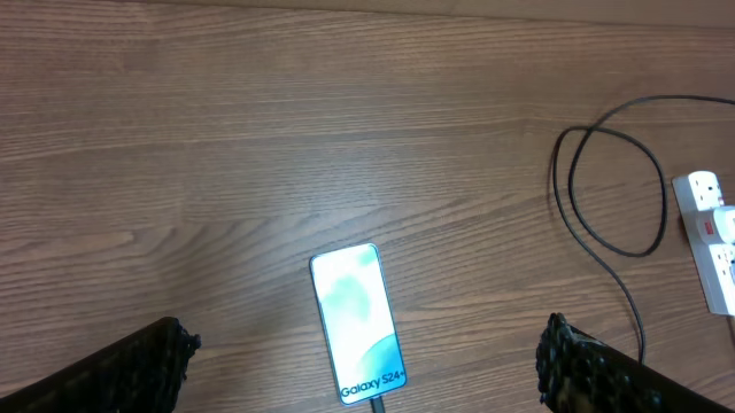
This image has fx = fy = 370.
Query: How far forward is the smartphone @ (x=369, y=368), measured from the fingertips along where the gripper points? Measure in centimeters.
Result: 20.8 centimeters.
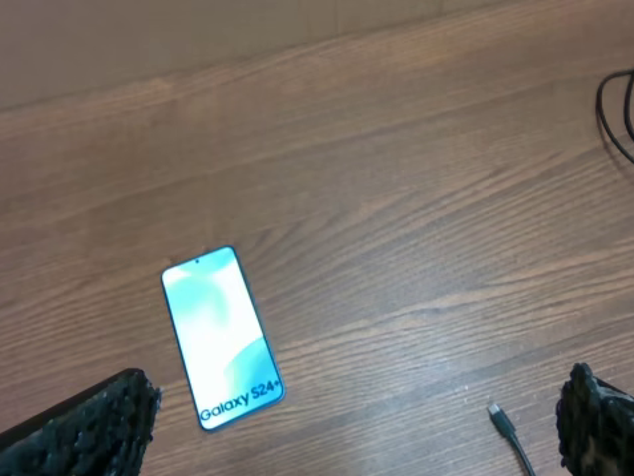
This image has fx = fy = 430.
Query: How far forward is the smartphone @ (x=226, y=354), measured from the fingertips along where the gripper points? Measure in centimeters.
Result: 22.9 centimeters.
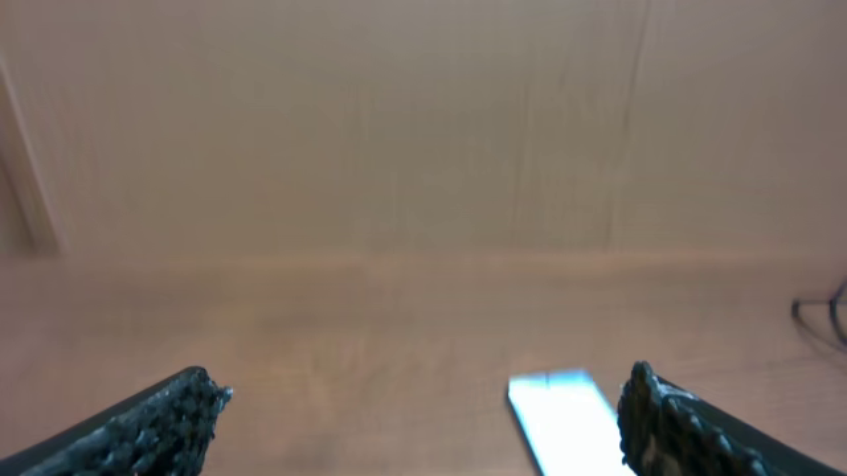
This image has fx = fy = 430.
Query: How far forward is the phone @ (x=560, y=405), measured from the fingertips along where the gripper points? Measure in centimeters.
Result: 17.4 centimeters.
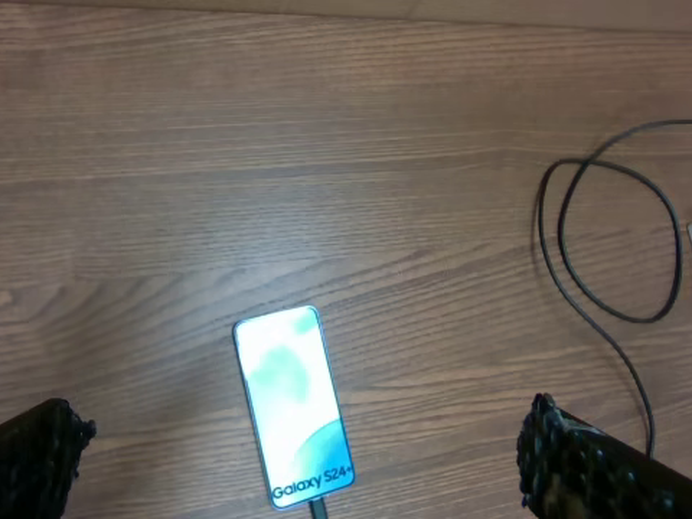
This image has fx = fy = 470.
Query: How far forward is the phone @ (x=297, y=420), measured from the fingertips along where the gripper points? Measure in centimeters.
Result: 22.7 centimeters.
